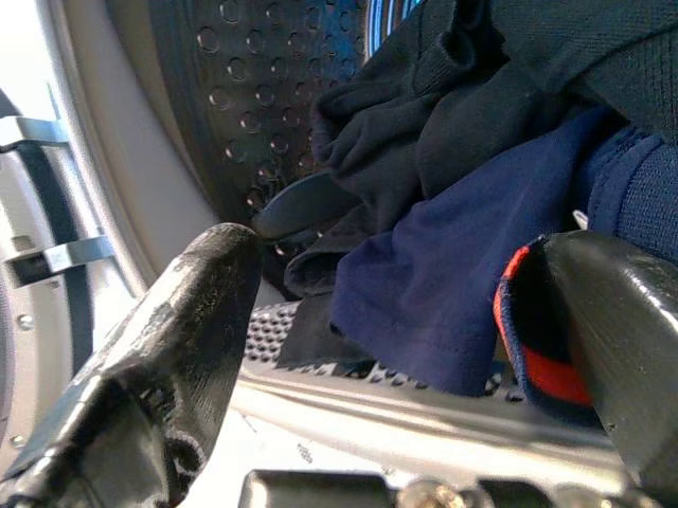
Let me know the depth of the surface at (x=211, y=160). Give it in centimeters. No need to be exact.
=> 41cm
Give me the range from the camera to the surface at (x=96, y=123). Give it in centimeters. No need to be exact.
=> 29cm
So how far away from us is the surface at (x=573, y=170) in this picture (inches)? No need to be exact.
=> 5in
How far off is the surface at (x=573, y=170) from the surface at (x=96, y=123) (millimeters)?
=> 291mm
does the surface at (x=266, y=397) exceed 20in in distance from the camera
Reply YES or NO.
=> NO
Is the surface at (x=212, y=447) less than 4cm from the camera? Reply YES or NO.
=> NO
